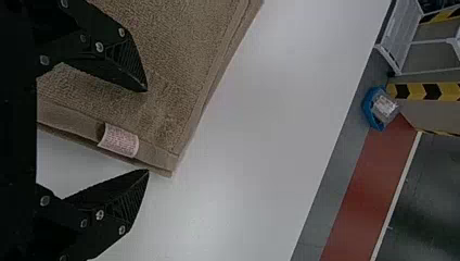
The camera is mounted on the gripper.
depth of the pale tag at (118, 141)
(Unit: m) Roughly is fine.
0.17 m
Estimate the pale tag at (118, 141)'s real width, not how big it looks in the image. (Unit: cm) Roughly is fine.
2 cm
